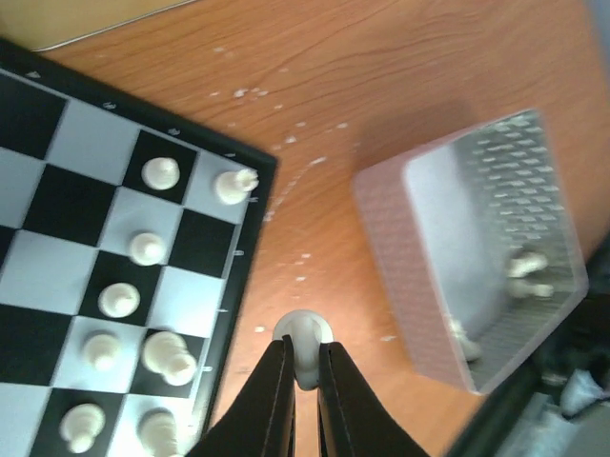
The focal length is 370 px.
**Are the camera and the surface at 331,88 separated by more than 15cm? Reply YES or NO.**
YES

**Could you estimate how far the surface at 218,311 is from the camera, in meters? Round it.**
0.20m

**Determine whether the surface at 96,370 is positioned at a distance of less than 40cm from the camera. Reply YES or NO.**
YES

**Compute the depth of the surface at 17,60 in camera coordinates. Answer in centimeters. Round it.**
16cm

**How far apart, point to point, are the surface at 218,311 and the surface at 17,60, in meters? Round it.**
0.15m

